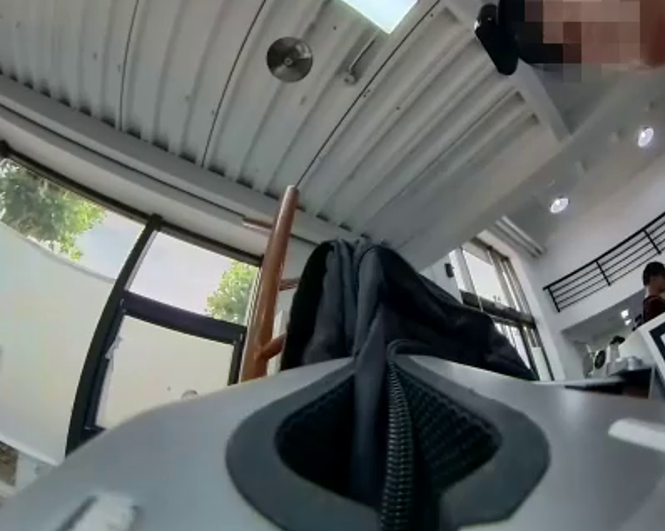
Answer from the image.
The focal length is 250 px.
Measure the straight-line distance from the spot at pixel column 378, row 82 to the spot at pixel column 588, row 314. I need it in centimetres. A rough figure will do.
~728 centimetres
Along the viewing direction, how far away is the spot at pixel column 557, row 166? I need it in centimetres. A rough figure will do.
~129 centimetres
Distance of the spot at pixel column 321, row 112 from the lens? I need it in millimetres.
~1479 millimetres
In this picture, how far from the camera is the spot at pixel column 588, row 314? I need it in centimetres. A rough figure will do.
~438 centimetres
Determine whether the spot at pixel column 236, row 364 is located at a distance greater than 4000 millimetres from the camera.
nope
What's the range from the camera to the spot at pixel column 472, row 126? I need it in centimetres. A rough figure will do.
~146 centimetres
